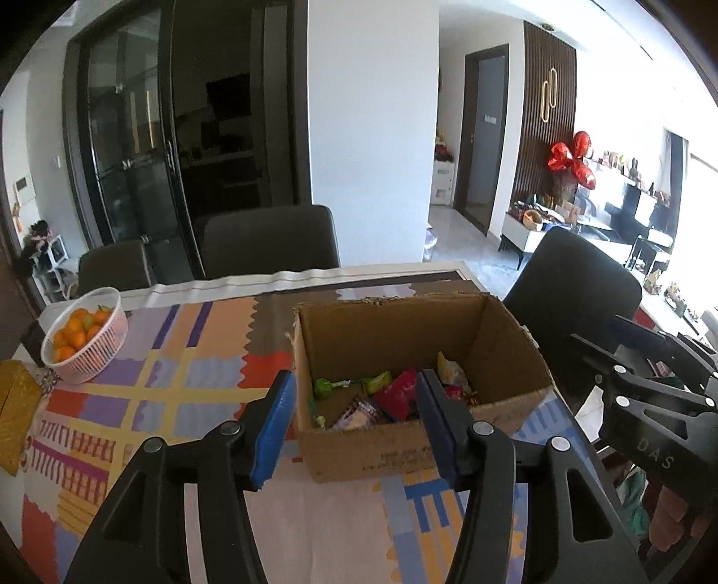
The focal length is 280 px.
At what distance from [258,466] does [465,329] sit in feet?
1.034

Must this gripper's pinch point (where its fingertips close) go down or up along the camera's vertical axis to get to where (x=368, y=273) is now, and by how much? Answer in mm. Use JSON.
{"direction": "up", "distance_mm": 108}

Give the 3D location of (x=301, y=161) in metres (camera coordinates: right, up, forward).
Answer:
(-0.248, 0.656, 1.123)

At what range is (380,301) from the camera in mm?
292

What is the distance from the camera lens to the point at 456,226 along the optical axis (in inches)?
110.78

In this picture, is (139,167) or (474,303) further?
(139,167)

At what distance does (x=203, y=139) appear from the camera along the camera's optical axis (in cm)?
204.2

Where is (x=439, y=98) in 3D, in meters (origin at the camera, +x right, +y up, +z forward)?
(1.185, 2.918, 2.954)

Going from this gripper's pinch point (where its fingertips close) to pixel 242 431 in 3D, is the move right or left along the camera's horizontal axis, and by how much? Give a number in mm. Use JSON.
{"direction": "left", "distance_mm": 35}

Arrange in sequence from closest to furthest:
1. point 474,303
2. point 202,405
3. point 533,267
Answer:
point 474,303, point 202,405, point 533,267

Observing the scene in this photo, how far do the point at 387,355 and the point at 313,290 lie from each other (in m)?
0.279

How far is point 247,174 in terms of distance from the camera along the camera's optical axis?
2371 mm

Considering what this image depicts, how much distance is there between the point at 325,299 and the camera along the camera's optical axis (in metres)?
0.546

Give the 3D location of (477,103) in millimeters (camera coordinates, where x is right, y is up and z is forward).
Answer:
(1473, 2439, 2437)

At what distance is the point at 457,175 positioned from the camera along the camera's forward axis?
305.7 centimetres

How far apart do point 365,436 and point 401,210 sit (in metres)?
1.315

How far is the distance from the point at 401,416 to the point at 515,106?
2.644 meters

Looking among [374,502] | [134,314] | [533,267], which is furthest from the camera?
[533,267]

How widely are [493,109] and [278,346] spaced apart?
3513 mm

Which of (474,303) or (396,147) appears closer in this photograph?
(474,303)

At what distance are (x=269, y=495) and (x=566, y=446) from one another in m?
0.307

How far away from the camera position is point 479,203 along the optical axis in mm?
3114

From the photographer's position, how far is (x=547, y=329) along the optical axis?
65.8 centimetres

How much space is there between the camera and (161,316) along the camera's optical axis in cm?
49.6

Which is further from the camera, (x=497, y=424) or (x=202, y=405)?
(x=202, y=405)

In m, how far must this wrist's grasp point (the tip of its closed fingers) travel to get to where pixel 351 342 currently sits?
0.192

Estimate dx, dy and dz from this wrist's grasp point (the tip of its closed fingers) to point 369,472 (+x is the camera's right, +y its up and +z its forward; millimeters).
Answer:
(15, -140, 121)
